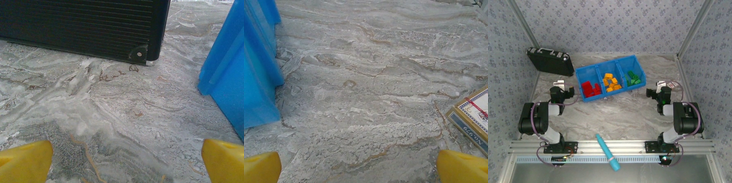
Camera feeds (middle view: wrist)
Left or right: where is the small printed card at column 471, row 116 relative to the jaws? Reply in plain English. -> Right for the small printed card at column 471, row 116.
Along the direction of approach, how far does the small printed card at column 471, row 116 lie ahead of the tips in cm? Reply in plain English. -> 5.3 centimetres.
